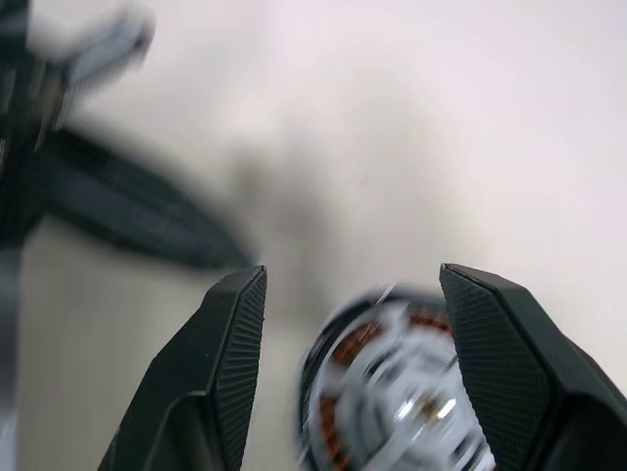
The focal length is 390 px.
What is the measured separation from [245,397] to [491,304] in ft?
0.167

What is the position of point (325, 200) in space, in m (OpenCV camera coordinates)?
(0.009, -0.018, 0.199)

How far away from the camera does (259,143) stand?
0.209 metres

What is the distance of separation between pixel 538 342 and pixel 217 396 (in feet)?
0.174

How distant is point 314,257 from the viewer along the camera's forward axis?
18.2 centimetres

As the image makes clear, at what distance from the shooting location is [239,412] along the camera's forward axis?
7.0 centimetres

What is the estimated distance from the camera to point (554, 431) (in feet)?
0.197

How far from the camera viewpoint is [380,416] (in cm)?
12.8

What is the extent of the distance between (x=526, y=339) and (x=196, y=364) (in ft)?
0.181

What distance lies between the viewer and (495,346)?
2.89 inches

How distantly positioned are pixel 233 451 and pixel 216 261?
7.4 centimetres

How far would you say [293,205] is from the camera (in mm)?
196

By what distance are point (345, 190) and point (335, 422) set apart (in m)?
0.114

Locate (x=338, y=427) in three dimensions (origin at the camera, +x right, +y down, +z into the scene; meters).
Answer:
(0.010, 0.063, 0.126)

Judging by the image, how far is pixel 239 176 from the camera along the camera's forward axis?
199mm

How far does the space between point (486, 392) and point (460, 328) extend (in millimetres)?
17

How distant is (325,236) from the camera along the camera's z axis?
0.620 feet

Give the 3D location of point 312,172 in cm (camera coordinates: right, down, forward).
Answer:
(0.2, -3.4, 20.6)
